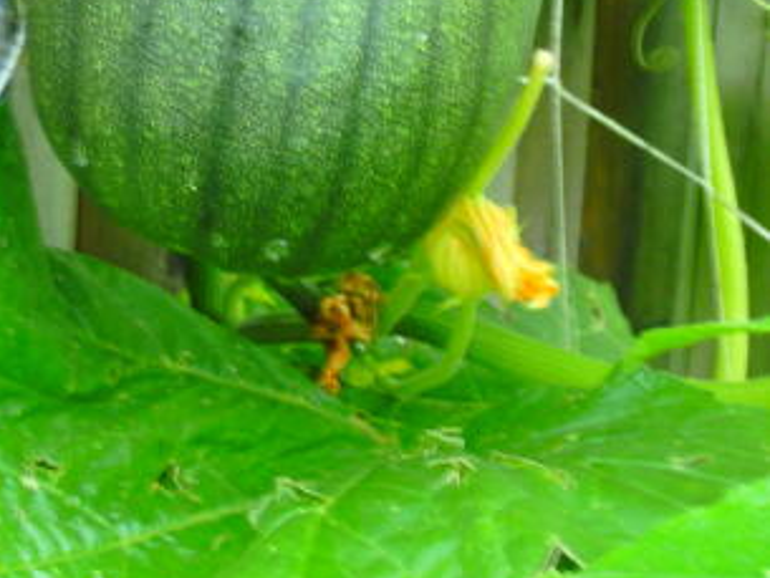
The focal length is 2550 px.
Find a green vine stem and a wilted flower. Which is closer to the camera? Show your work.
Green vine stem: at (710, 117), depth ≈ 111.1 cm
Wilted flower: at (485, 256), depth ≈ 81.0 cm
Comparison: 81.0 < 111.1
Answer: wilted flower
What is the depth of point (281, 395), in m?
0.82
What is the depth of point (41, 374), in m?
0.78
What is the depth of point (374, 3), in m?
0.73
